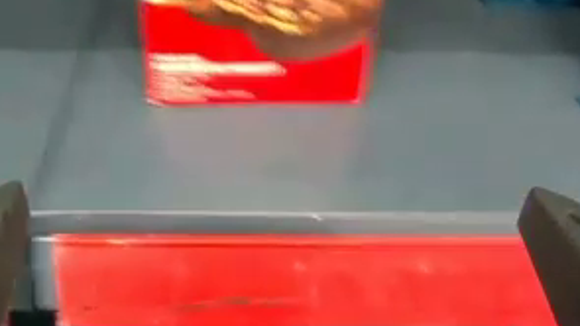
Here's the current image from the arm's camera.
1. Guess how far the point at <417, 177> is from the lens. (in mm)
Maybe 282 millimeters.
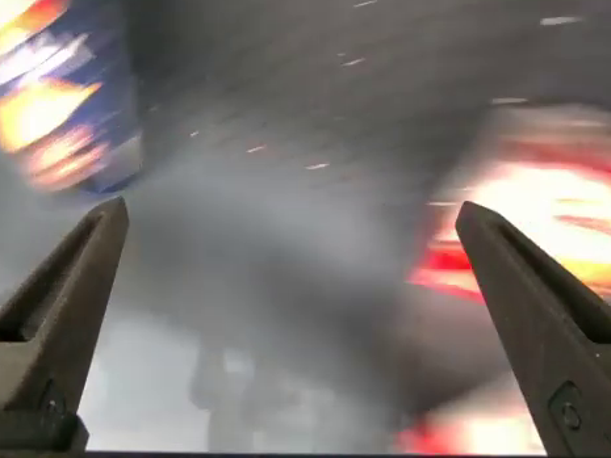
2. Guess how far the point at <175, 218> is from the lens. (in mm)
Maybe 353 millimeters.
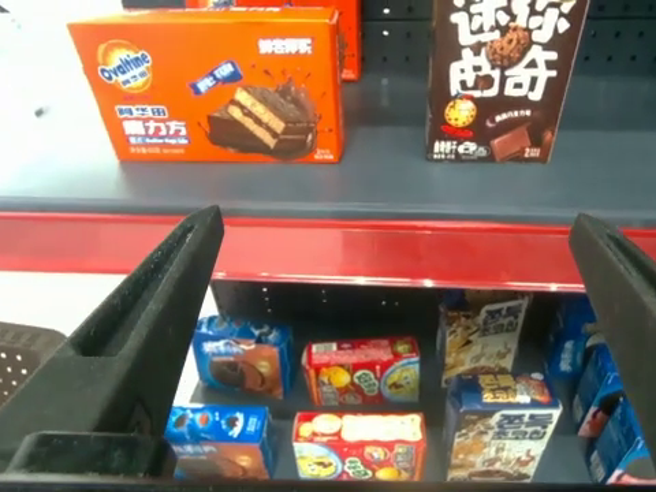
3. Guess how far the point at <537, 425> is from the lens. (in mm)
Maybe 462 millimeters.
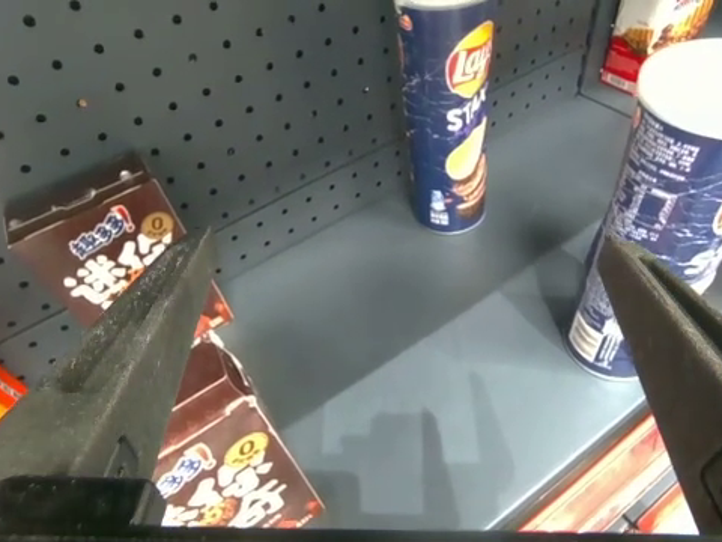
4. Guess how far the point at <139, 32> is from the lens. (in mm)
Maybe 303 millimeters.
